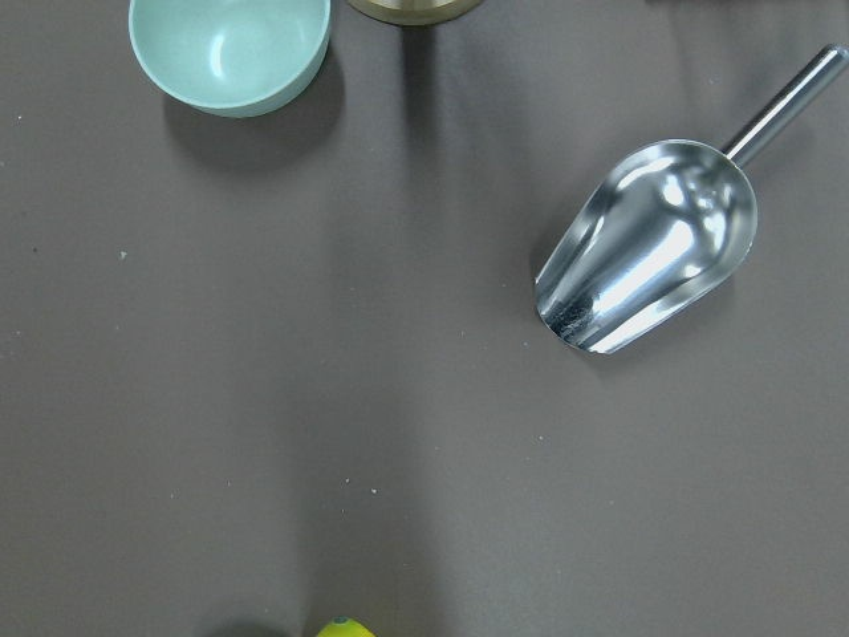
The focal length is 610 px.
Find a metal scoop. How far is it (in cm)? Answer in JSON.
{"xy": [665, 228], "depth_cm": 39.4}
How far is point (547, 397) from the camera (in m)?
0.411
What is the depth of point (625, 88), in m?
0.429
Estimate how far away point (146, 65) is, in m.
0.402
